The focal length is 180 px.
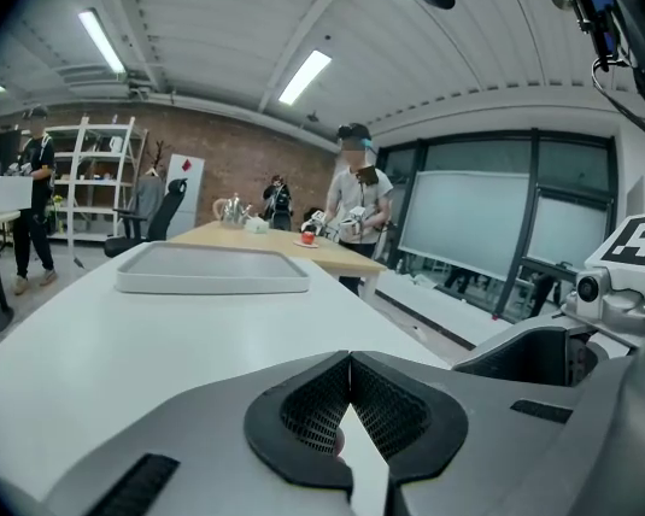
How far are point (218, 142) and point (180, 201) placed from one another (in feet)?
7.116

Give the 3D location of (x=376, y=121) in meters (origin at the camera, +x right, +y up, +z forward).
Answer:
(0.889, 2.429, 2.697)

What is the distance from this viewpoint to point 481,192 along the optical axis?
168.0cm

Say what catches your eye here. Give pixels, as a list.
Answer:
- shallow tray (213, 273)

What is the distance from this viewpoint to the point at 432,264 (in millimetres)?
2271

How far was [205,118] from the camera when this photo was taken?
2591 millimetres

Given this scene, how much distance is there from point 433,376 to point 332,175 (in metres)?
4.491

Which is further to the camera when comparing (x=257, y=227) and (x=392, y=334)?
(x=257, y=227)

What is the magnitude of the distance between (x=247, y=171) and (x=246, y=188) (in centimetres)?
32.3

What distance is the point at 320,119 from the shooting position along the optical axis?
3138 millimetres

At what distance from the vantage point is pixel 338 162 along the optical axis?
3945mm

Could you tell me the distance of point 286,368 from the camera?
3.14 inches

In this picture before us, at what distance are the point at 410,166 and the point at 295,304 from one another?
3219mm

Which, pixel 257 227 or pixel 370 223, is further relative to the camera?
pixel 370 223

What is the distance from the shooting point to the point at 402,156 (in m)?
2.835

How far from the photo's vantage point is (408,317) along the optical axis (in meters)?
2.100

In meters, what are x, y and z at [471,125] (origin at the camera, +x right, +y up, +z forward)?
(1.849, 1.735, 1.577)
